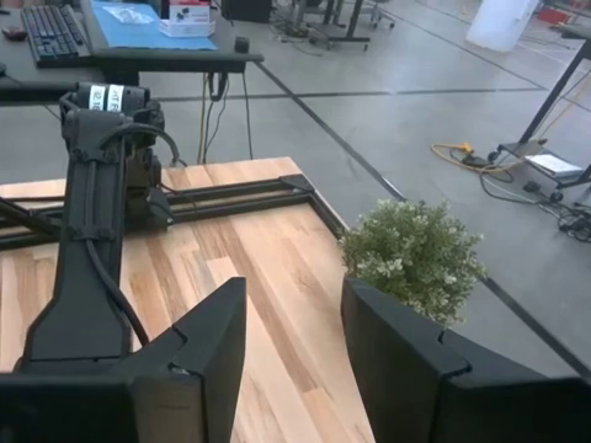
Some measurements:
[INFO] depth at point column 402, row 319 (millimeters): 81
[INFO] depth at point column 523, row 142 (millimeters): 3180
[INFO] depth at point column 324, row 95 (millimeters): 3588
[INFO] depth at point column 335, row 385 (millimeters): 564
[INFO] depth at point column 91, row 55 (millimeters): 990
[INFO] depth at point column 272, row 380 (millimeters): 545
